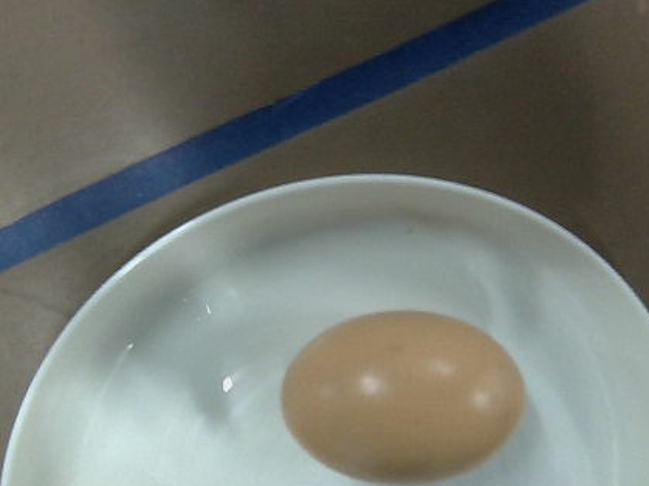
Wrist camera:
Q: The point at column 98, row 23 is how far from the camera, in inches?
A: 7.2 inches
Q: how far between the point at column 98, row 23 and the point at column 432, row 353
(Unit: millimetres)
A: 118 millimetres
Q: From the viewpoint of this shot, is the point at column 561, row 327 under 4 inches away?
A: Nope
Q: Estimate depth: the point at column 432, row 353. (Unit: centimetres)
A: 18.7 centimetres
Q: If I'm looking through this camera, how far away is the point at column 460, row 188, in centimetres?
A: 18.6 centimetres
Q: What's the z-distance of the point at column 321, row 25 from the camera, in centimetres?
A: 18.8 centimetres
